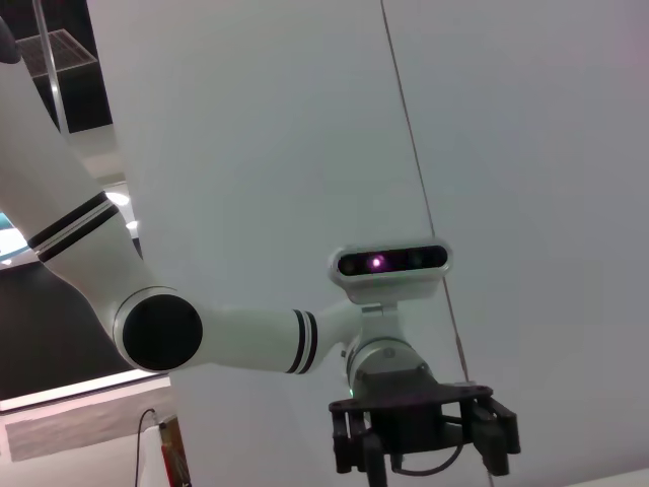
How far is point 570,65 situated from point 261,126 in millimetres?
425

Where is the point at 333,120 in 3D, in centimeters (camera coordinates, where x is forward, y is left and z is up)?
(85.5, -0.2, 17.4)

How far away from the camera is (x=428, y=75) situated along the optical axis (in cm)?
84.2

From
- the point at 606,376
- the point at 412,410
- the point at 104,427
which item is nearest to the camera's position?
the point at 412,410

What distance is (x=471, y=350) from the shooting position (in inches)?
32.87

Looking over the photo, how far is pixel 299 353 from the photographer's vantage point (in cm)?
55.0

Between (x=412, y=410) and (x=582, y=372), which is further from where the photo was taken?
(x=582, y=372)

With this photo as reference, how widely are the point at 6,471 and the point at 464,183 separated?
216.4cm

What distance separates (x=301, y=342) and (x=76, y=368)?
93.52 inches

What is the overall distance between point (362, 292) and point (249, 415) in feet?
1.24

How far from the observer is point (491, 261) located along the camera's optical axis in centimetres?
83.6

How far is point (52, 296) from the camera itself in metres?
2.61

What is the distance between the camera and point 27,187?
45.5 centimetres

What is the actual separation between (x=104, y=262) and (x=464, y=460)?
56.8 cm

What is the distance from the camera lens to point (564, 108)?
2.714 ft

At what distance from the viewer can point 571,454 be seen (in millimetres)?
814

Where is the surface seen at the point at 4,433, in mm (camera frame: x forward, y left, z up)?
(2465, 1301, -751)

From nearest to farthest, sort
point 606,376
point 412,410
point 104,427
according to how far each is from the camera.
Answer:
point 412,410
point 606,376
point 104,427

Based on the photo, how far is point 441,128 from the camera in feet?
2.76

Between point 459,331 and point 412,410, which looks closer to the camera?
point 412,410

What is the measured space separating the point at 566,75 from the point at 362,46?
0.904 feet

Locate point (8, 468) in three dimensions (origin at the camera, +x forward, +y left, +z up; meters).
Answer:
(2.274, 1.187, -0.821)
